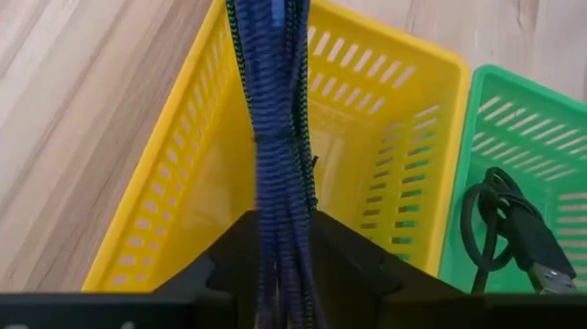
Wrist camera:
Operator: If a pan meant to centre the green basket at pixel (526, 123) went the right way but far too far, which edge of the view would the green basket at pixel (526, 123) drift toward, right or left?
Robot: Left
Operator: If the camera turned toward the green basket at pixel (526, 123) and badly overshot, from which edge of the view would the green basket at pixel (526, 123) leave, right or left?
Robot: Left
